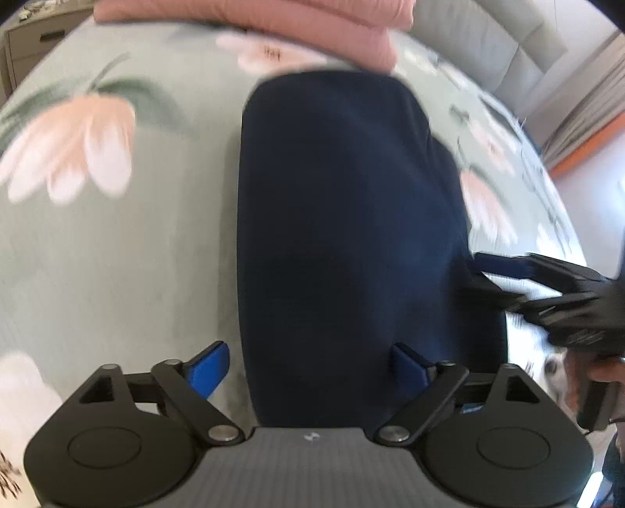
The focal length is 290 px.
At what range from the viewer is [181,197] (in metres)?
0.21

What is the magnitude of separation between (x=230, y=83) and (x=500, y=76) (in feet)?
4.55

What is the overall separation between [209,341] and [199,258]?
0.06 meters

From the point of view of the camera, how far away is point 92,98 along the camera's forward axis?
0.20 m

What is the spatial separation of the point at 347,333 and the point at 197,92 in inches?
11.97

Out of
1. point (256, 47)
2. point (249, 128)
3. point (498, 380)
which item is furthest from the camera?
point (256, 47)

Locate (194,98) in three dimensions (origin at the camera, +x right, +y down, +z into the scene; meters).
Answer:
(-0.128, -0.197, 0.258)

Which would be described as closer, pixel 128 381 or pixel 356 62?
pixel 128 381

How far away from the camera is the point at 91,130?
0.19 meters

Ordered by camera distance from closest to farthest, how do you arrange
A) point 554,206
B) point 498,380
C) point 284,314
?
point 498,380
point 284,314
point 554,206

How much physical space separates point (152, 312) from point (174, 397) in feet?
0.41

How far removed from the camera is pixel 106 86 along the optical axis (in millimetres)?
209

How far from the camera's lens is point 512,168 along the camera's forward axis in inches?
24.87

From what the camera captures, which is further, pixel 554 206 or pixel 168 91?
pixel 554 206

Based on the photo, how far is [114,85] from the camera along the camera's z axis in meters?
0.21

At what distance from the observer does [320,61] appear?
16.14 inches

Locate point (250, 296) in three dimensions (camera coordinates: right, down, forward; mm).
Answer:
(-34, 12, 165)

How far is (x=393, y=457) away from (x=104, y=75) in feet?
1.35

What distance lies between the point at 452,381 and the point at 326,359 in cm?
8.2

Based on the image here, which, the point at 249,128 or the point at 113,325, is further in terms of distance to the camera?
the point at 249,128

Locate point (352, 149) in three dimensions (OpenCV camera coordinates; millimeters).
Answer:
(31, -93, 197)

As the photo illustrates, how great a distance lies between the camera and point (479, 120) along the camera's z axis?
2.209 feet

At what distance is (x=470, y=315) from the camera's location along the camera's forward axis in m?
0.21
